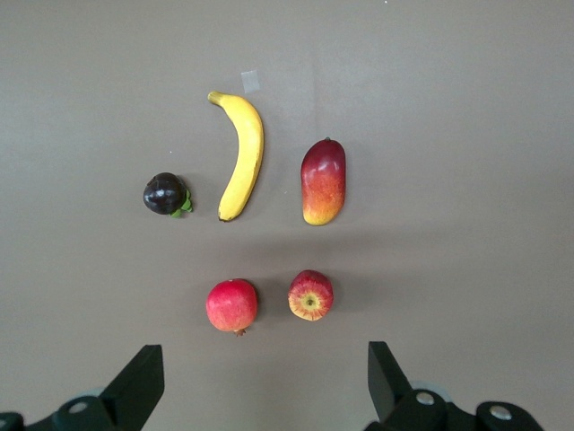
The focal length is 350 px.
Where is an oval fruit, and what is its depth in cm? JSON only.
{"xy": [324, 166], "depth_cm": 46.5}
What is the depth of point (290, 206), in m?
0.536
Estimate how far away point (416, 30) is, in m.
0.475
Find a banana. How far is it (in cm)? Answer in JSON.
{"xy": [239, 111], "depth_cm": 49.0}
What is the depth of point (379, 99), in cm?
49.6
